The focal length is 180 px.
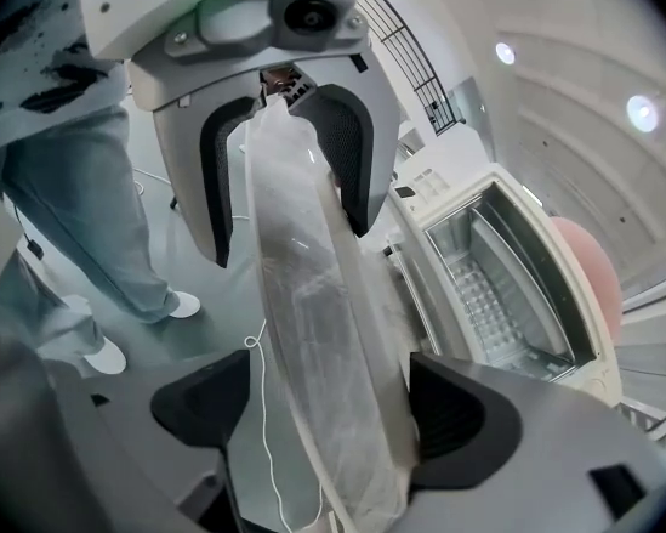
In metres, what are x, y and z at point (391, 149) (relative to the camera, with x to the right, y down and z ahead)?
(0.040, -0.079, 0.110)

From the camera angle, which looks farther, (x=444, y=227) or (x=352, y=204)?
(x=444, y=227)

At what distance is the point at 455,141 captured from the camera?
3726 mm

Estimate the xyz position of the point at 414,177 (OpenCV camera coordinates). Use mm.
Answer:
(2120, -2291, 4264)

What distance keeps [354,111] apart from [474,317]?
0.482 meters

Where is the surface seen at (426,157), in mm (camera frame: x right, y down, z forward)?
(2534, -2929, 4202)

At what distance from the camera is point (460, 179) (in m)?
3.462

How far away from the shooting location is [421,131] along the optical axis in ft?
13.447

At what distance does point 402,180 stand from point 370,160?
5246 millimetres

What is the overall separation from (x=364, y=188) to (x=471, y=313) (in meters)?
0.442

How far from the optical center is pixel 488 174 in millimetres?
226

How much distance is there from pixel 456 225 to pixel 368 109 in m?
0.307

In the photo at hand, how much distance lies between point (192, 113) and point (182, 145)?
0.020 meters

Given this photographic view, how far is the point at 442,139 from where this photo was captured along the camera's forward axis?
4.021 m

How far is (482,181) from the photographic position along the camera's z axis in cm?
23.5

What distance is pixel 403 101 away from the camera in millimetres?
3466

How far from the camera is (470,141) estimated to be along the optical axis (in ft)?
11.332

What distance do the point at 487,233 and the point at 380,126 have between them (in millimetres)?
271

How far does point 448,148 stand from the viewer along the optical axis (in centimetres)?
381.7

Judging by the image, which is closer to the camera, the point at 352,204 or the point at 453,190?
the point at 352,204
